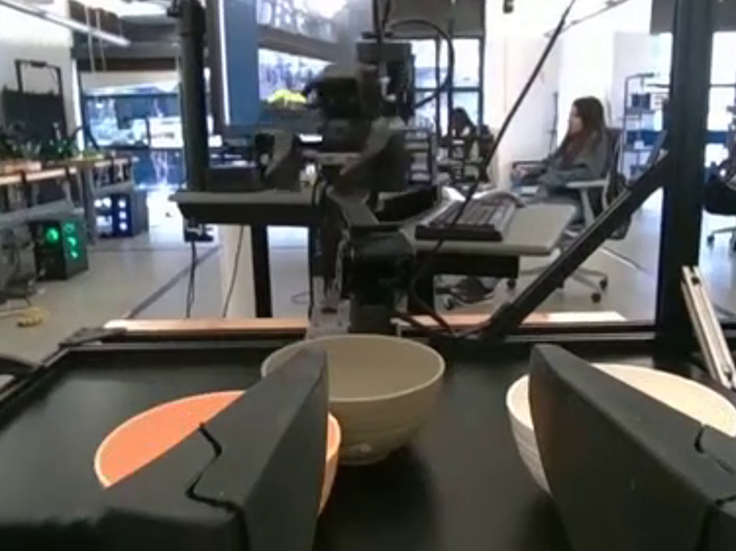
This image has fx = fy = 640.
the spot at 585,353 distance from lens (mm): 772
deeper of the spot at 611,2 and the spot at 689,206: spot at 611,2
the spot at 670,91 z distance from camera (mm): 729
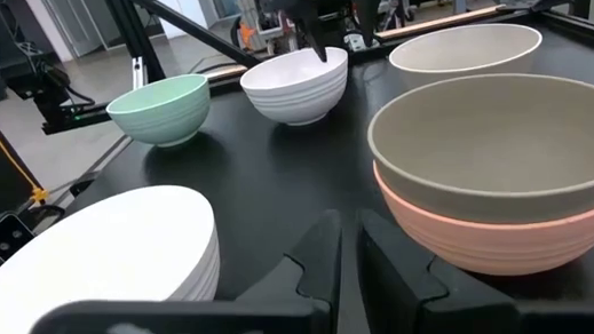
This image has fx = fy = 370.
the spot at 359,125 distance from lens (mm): 470
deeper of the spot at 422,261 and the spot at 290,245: spot at 290,245
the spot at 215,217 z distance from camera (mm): 382
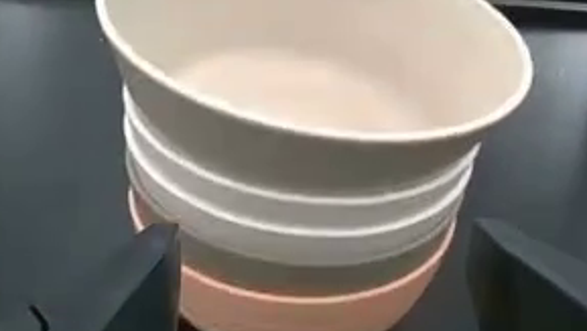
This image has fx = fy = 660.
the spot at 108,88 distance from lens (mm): 554
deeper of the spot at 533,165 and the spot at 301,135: spot at 533,165
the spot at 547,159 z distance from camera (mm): 499
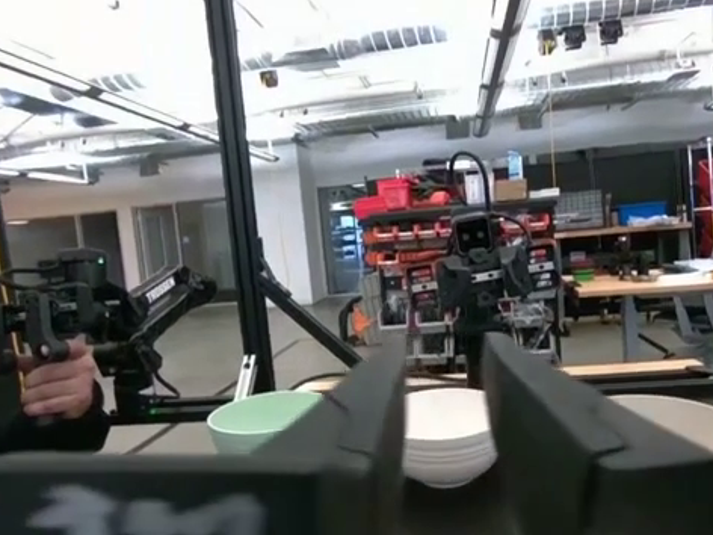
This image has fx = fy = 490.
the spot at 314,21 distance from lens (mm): 3879
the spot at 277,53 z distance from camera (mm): 4019
